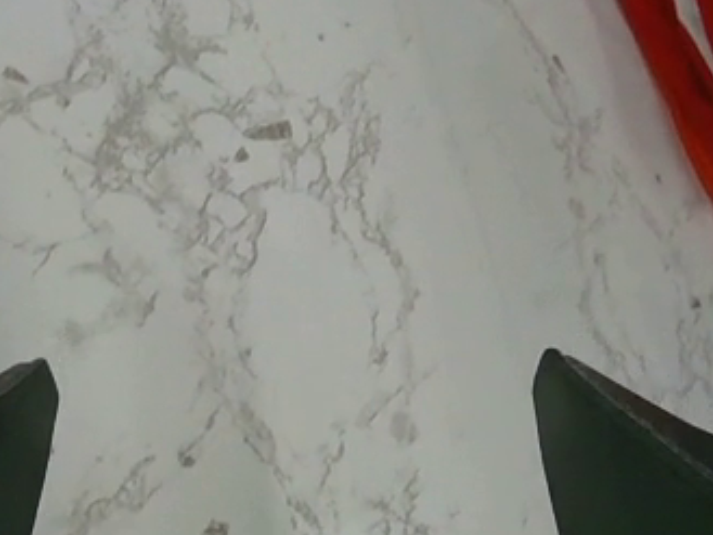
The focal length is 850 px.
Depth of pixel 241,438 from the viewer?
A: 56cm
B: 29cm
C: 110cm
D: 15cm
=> B
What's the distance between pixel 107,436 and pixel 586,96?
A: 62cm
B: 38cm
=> B
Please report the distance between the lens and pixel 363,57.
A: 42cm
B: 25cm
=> A
